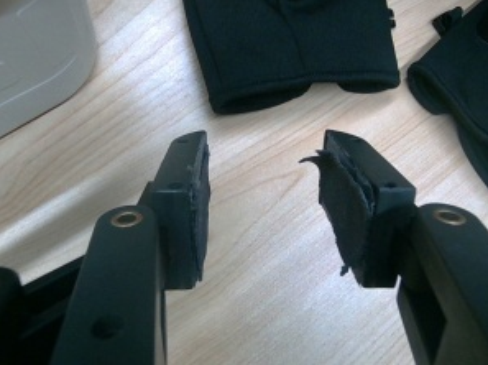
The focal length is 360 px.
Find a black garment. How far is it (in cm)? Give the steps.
Location: (291, 27)
Edge pixels: (195, 44), (389, 13)
Apparent size = √((389 - 195)² + (44 - 13)²) = 196 px
Real size ≈ 9.4 cm
Distance from the camera = focal length × real size / apparent size = 360 × 9.4 / 196 = 17.3 cm
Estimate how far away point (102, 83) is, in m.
0.15
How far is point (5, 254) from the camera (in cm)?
13.2
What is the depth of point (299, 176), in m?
0.16
